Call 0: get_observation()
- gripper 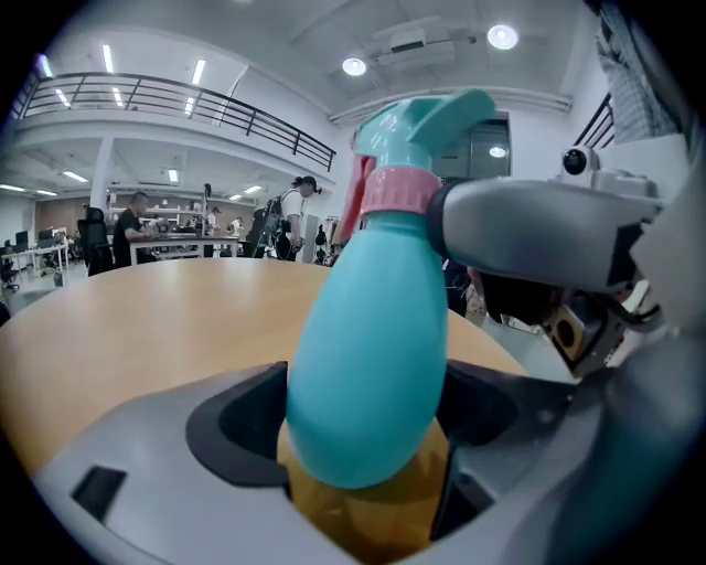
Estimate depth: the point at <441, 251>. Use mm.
Approx. 57mm.
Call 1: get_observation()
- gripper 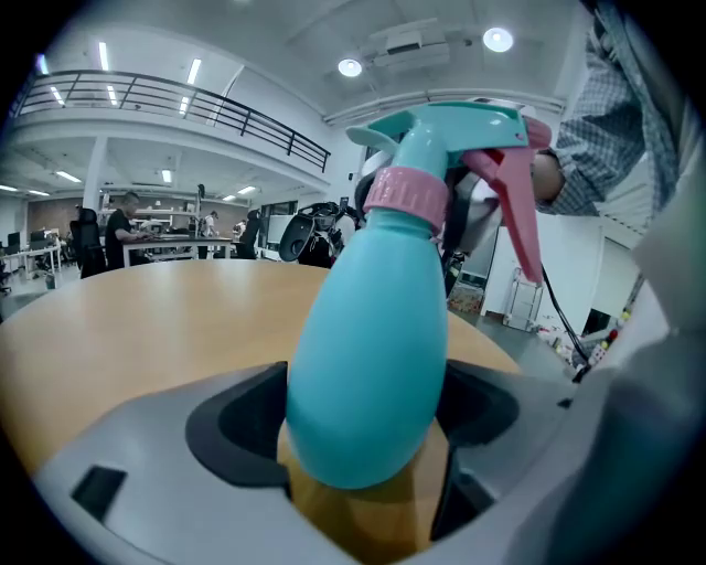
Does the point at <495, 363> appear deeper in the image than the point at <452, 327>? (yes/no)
No.
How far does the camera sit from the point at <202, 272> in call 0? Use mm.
Approx. 344mm.
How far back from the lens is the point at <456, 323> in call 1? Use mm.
Approx. 312mm.
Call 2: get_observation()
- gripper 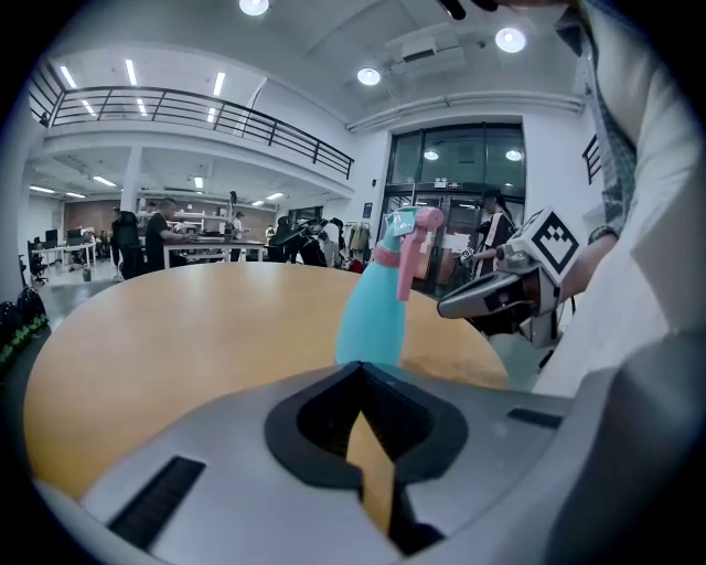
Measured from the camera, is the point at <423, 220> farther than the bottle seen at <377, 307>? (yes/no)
No.
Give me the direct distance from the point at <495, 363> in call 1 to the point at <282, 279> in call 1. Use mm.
Approx. 489mm.
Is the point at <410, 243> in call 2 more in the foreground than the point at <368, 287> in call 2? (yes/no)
Yes.
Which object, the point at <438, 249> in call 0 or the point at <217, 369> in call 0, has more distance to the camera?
The point at <217, 369> in call 0.
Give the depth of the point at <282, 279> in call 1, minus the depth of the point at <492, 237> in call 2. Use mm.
-762mm.
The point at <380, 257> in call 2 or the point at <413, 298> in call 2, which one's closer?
The point at <380, 257> in call 2.
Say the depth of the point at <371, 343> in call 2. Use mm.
Approx. 145mm.
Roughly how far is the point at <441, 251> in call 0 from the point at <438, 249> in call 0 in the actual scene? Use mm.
Approx. 2mm.
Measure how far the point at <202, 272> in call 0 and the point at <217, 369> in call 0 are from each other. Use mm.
Approx. 376mm.
